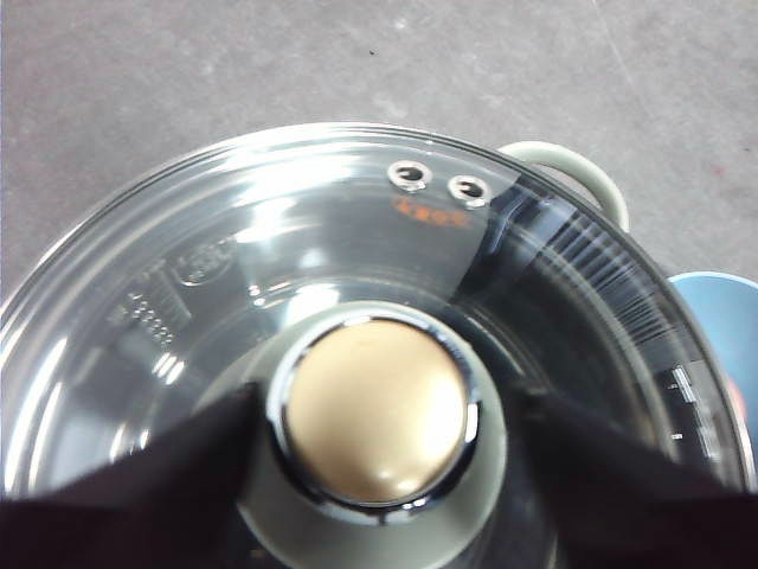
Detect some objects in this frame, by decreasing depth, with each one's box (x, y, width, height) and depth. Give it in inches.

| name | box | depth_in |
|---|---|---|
| blue bowl | [670, 271, 88, 181] | 11.9 |
| glass pot lid | [1, 123, 749, 374] | 7.5 |

